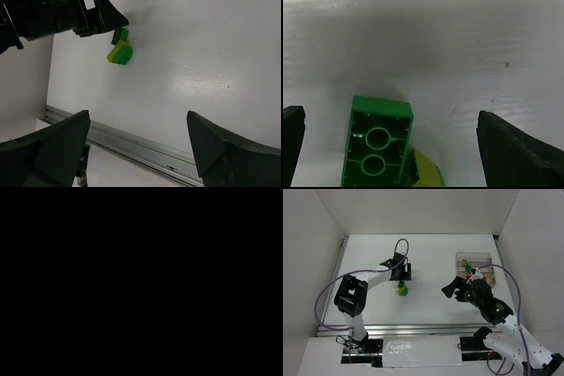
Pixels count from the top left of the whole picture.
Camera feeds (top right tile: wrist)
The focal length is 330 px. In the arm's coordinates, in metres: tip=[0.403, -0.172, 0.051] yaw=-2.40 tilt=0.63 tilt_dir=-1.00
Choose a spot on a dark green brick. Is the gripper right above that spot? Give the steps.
Dark green brick: pixel (377, 144)
Where the gripper would land: (385, 103)
Error right in the picture ≈ -0.005 m
Error up in the picture ≈ -0.021 m
Picture right, in the arm's axes = (cos(yaw), sin(yaw)) = (cos(-2.40), sin(-2.40)) = (-0.737, -0.675)
Picture up, in the arm's axes = (-sin(yaw), cos(yaw)) = (0.675, -0.737)
Move = error right × picture right + error up × picture up = -0.005 × (-0.737, -0.675) + (-0.021) × (0.675, -0.737) = (-0.010, 0.019) m
Goal = tip + move = (0.403, -0.172) + (-0.010, 0.019) = (0.393, -0.153) m
Distance to move = √((-0.010)² + 0.019²) = 0.021 m
Lined up (within 0.02 m)? 0.021 ≥ 0.02, so no
